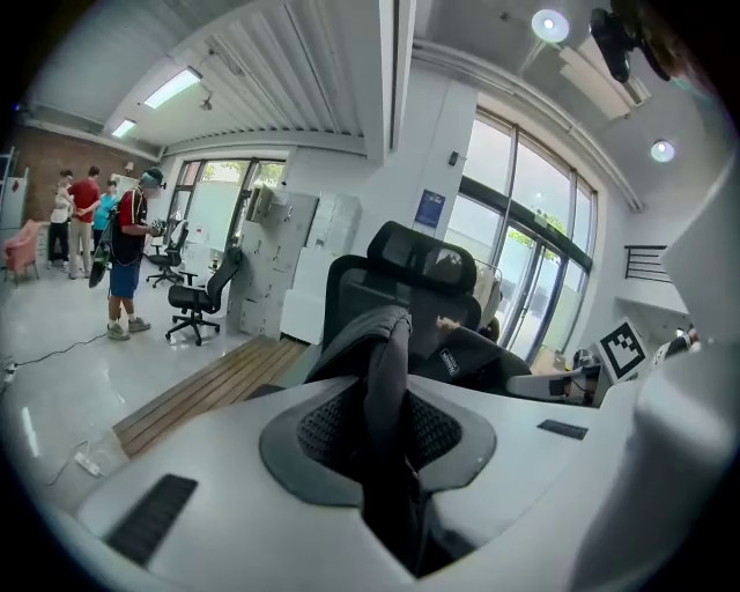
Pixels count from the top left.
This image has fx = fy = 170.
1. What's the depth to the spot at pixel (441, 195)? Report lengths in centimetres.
207.0 centimetres
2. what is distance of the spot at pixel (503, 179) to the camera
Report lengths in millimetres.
2180 millimetres
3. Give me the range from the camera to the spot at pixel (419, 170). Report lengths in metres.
2.039 metres
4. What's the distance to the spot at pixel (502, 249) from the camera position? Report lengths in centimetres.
238.6 centimetres
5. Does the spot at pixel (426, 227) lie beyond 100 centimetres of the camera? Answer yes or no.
Yes
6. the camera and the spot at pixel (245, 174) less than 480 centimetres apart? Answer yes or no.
Yes
